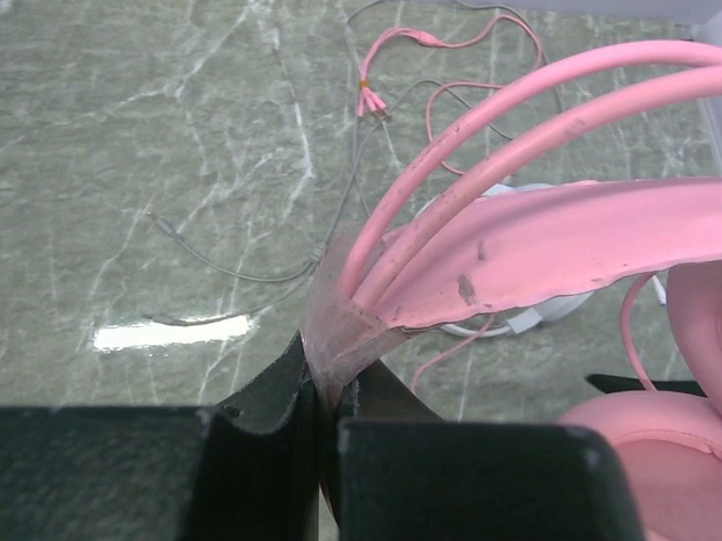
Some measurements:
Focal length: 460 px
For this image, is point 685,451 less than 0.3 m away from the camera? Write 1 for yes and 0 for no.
1
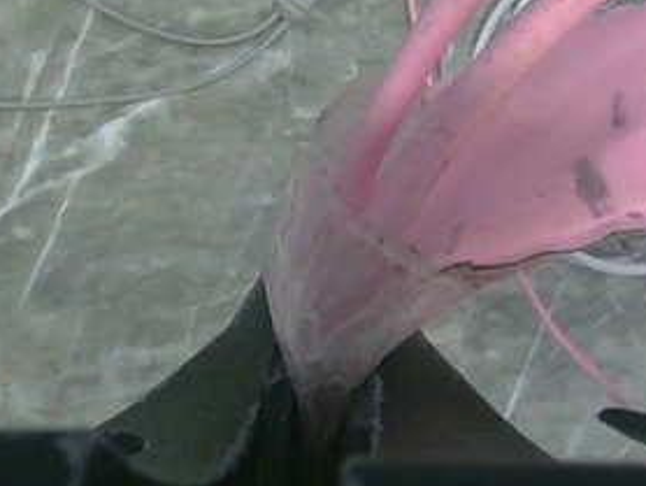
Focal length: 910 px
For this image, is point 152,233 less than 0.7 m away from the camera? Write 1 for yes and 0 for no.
1
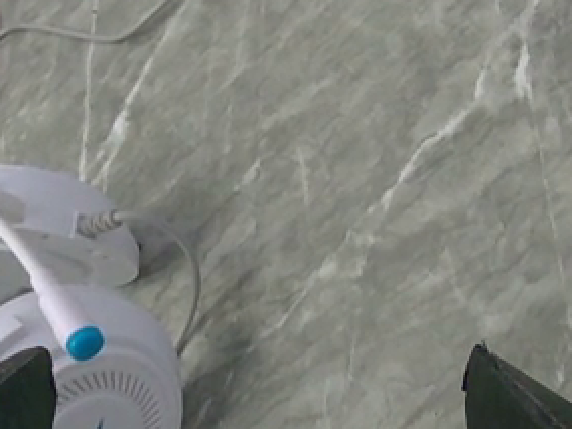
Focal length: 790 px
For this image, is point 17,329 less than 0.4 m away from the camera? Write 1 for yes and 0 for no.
1
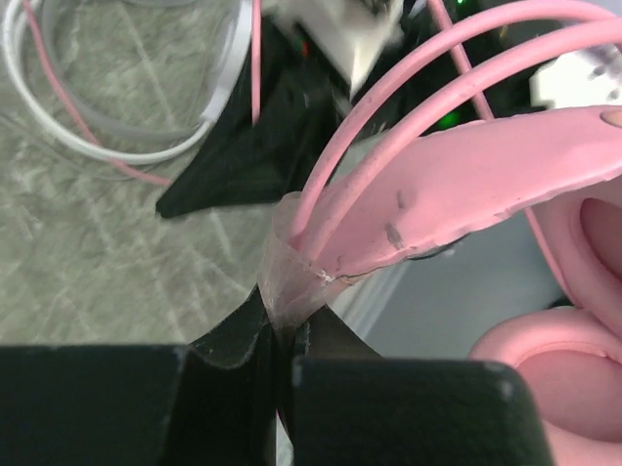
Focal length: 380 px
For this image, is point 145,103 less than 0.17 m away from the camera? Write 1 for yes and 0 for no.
0
